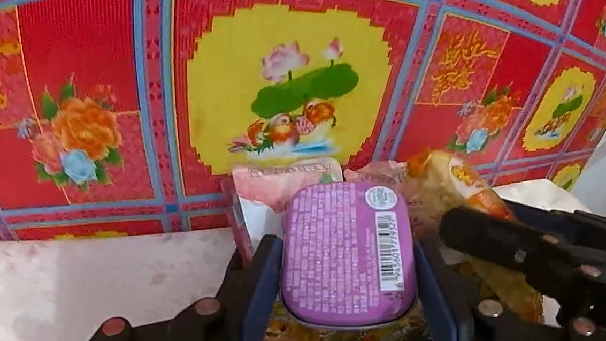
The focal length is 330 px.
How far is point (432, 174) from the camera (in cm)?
14.3
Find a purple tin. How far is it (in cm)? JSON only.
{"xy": [348, 268], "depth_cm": 10.5}
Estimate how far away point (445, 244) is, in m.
0.132
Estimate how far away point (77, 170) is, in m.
0.143
